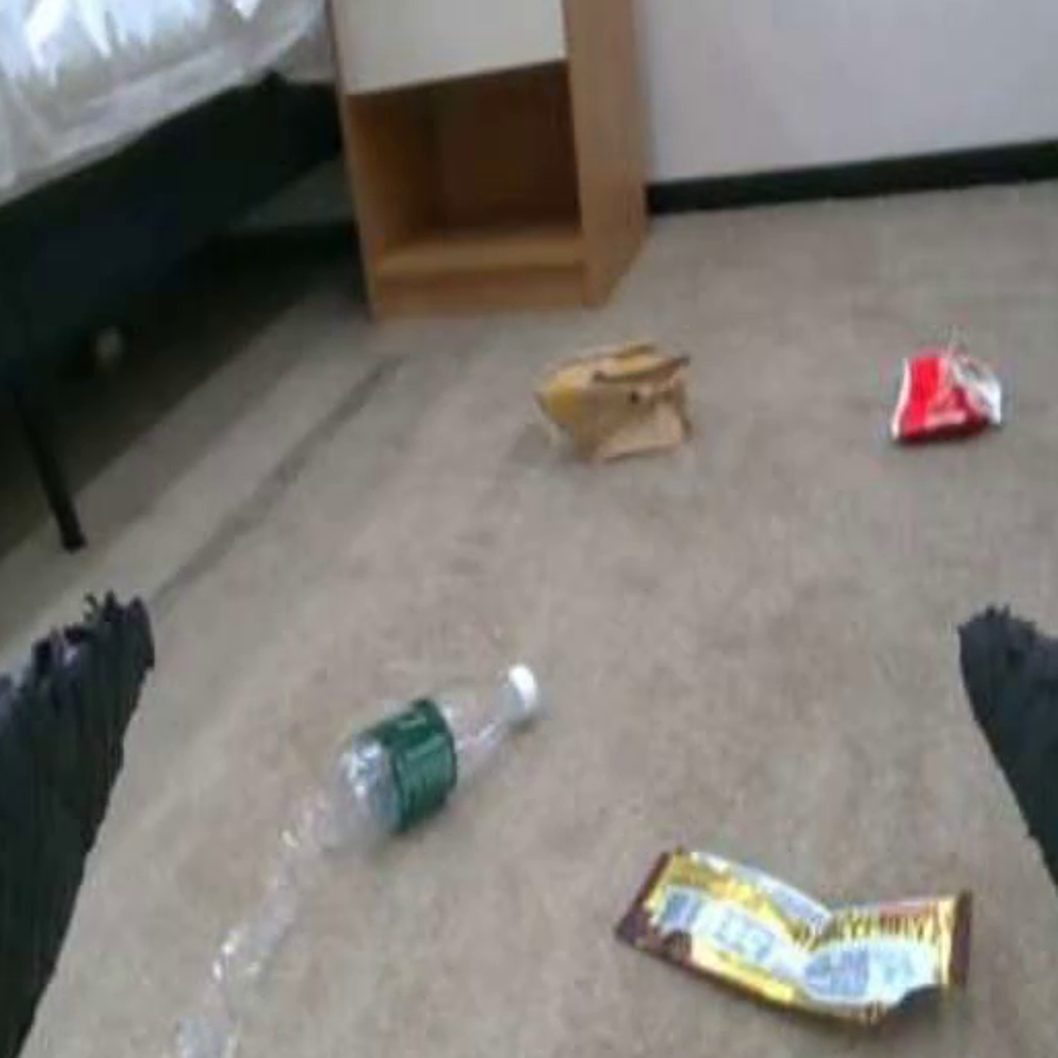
How long is the bottle located at column 404, row 764 in actual size?
a) 311 mm
b) 198 mm
c) 489 mm
d) 770 mm
b

How far is the bottle located at column 404, row 764 located from the brown-yellow wrapper located at column 704, row 912?
a) 154 mm
b) 350 mm
c) 232 mm
c

Which is at less depth: the bottle located at column 404, row 764 or the red-white packet located at column 951, row 394?
a) the red-white packet
b) the bottle
b

